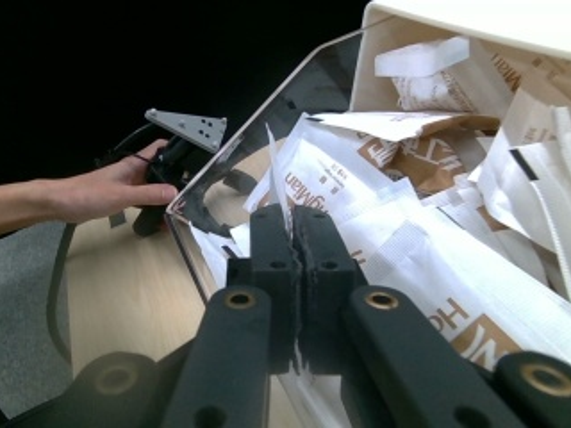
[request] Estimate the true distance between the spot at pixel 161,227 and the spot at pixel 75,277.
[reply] The distance from the spot at pixel 161,227 to the spot at pixel 75,277 is 11.3cm.
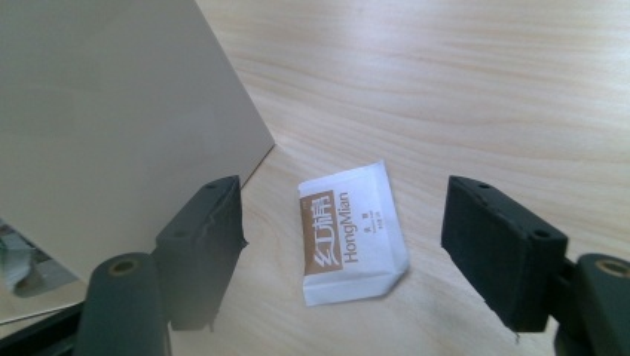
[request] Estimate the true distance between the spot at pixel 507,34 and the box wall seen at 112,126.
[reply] The distance from the spot at pixel 507,34 to the box wall seen at 112,126 is 23.2cm.
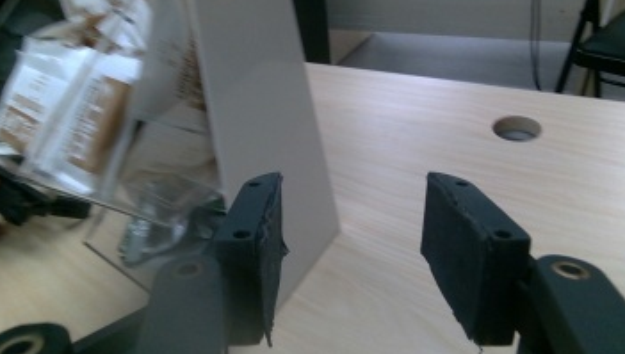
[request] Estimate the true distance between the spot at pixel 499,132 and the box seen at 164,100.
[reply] The distance from the spot at pixel 499,132 to the box seen at 164,100 is 37.7cm.
